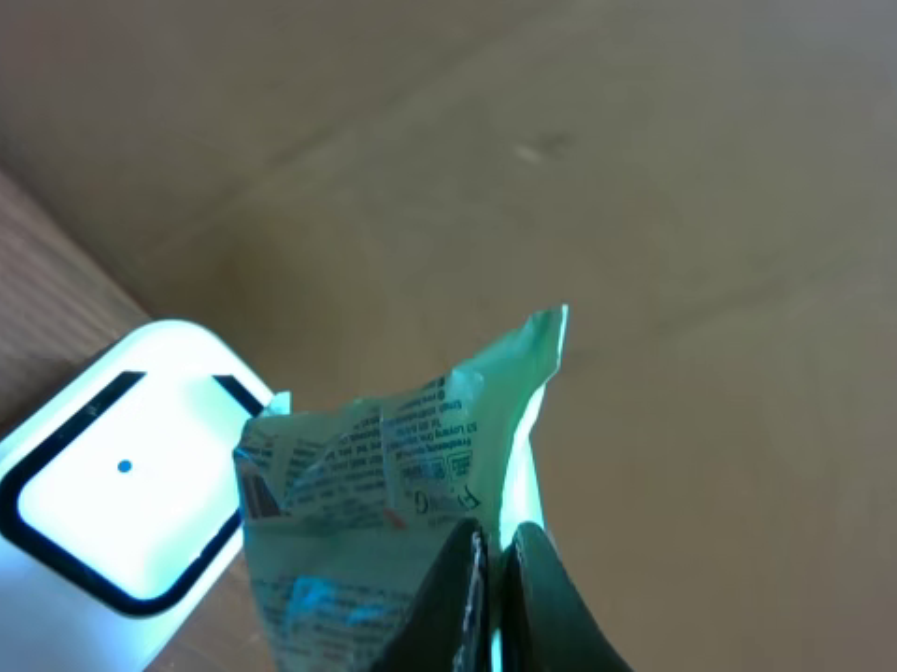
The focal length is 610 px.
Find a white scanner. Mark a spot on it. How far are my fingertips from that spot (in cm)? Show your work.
Where the fingertips would meet: pixel (495, 555), depth ≈ 9.5 cm
White scanner: pixel (101, 465), depth ≈ 20.6 cm
Forward = object depth − fingertip depth = 20.6 − 9.5 = 11.1 cm
Right of the fingertips ≈ -13.5 cm
Down from the fingertips ≈ 1.1 cm
Straight-line distance = √(forward² + right² + down²) = √(11.1² + (-13.5)² + 1.1²) = 17.5 cm
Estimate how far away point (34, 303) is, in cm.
27.2
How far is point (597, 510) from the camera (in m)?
0.37
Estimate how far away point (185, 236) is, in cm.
30.4
